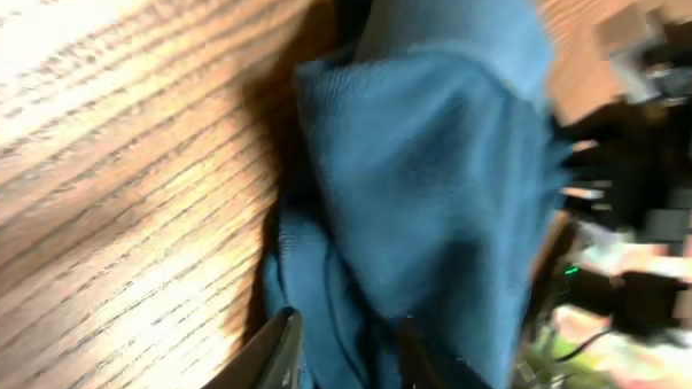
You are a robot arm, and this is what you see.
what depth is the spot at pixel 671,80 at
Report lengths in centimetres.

18.1 centimetres.

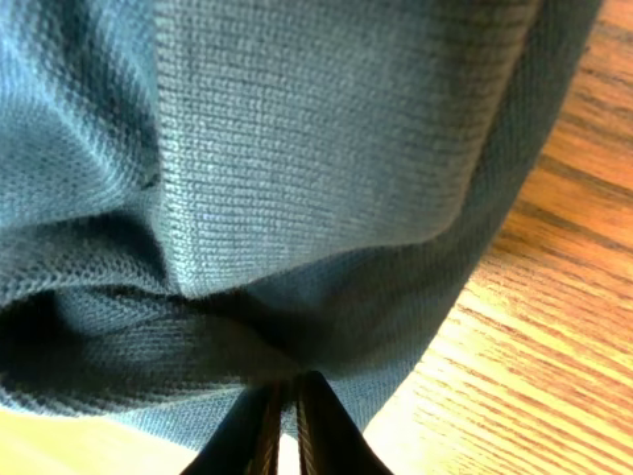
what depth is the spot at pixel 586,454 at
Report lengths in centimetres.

11.3 centimetres.

